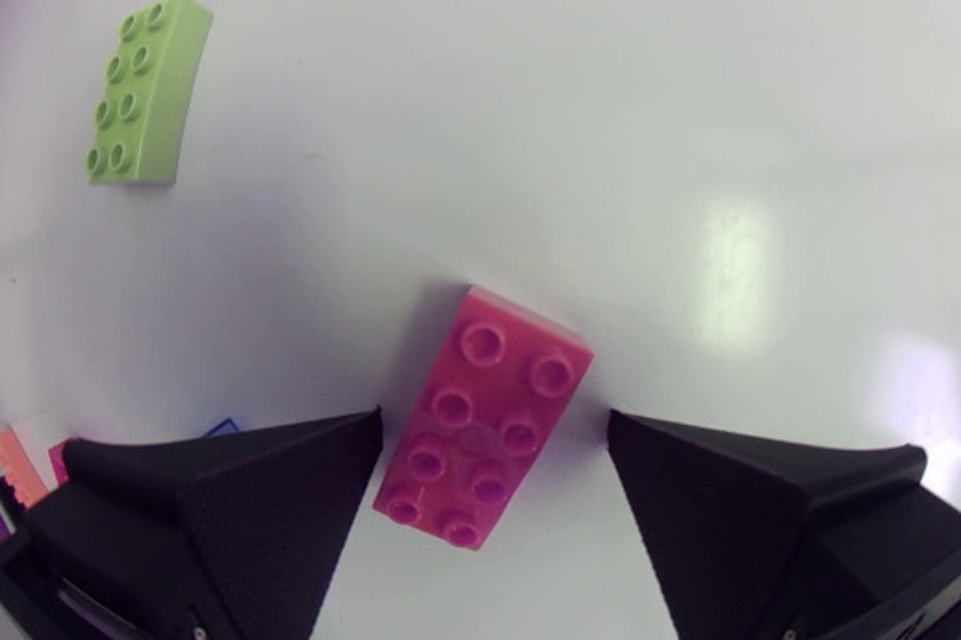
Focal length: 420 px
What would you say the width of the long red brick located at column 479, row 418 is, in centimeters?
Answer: around 3.3 cm
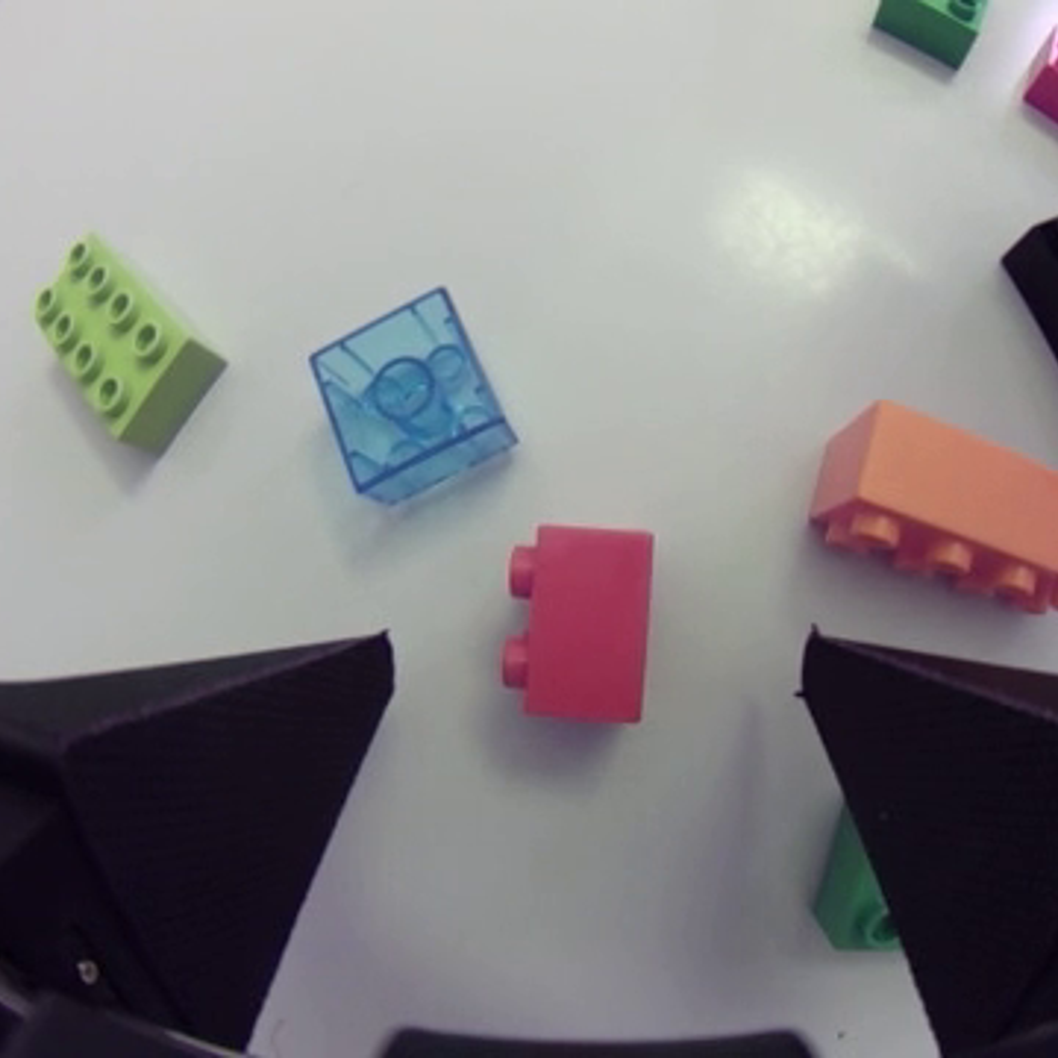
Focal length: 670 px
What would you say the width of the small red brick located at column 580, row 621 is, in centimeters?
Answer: around 1.9 cm
